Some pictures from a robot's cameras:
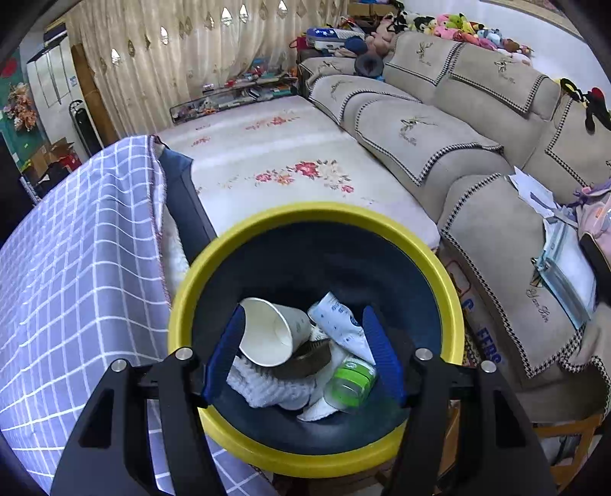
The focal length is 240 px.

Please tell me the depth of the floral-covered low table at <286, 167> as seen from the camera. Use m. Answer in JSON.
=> {"value_m": 1.103}
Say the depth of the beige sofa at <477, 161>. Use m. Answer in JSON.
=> {"value_m": 0.657}
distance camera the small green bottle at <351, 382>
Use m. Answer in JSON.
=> {"value_m": 0.242}
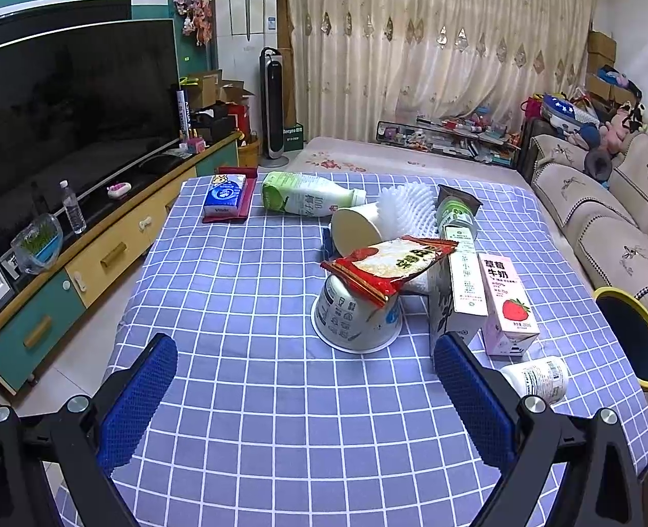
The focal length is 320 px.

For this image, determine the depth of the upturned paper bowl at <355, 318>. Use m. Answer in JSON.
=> {"value_m": 0.270}
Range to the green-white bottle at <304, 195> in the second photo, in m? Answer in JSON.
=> {"value_m": 0.433}
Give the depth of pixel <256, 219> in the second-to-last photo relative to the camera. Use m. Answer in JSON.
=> {"value_m": 0.218}
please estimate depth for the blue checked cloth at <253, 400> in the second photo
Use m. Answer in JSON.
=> {"value_m": 0.240}
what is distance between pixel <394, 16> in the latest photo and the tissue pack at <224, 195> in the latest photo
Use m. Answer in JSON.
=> {"value_m": 2.690}
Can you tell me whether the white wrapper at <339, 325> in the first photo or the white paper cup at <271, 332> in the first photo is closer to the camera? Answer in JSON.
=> {"value": "white paper cup"}
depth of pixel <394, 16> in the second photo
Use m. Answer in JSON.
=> {"value_m": 2.058}
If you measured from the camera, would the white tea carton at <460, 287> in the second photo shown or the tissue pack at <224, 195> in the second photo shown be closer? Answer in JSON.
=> {"value": "white tea carton"}
